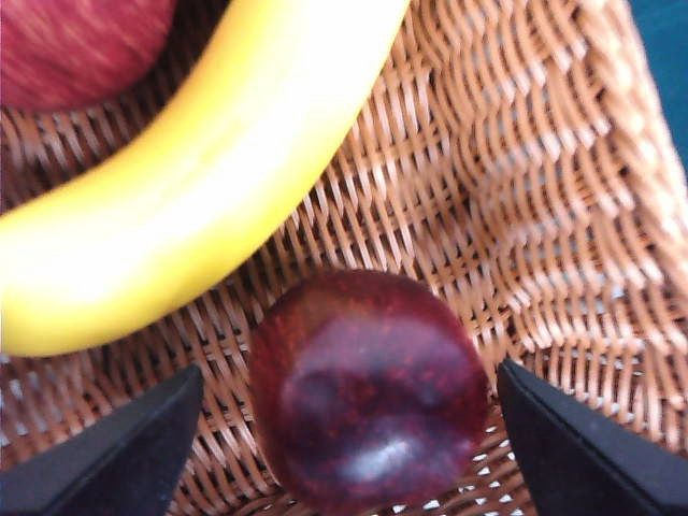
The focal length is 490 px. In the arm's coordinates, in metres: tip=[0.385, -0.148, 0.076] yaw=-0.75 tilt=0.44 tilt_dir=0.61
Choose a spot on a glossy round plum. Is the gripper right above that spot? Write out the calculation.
Glossy round plum: at (368, 390)
Going straight down, the gripper lands at: (356, 375)
Error right in the picture ≈ 0.001 m
Error up in the picture ≈ 0.001 m
Picture right, in the arm's axes = (cos(yaw), sin(yaw)) = (cos(-0.75), sin(-0.75)) = (0.732, -0.682)
Picture up, in the arm's axes = (-sin(yaw), cos(yaw)) = (0.682, 0.732)
Move = error right × picture right + error up × picture up = 0.001 × (0.732, -0.682) + 0.001 × (0.682, 0.732) = (0.001, 0.000) m
Target = tip + move = (0.385, -0.148) + (0.001, 0.000) = (0.386, -0.148) m
Length of the move = √(0.001² + 0.000²) = 0.001 m
Lined up (within 0.02 m)? 0.001 < 0.02, so yes
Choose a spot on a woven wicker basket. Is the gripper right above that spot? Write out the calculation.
Woven wicker basket: at (559, 215)
Going straight down, the gripper lands at: (356, 375)
Error right in the picture ≈ 0.061 m
Error up in the picture ≈ 0.043 m
Picture right, in the arm's axes = (cos(yaw), sin(yaw)) = (cos(-0.75), sin(-0.75)) = (0.732, -0.682)
Picture up, in the arm's axes = (-sin(yaw), cos(yaw)) = (0.682, 0.732)
Move = error right × picture right + error up × picture up = 0.061 × (0.732, -0.682) + 0.043 × (0.682, 0.732) = (0.074, -0.010) m
Target = tip + move = (0.385, -0.148) + (0.074, -0.010) = (0.459, -0.158) m
Length of the move = √(0.074² + (-0.010)²) = 0.075 m
Lined up (within 0.02 m)? 0.075 ≥ 0.02, so no
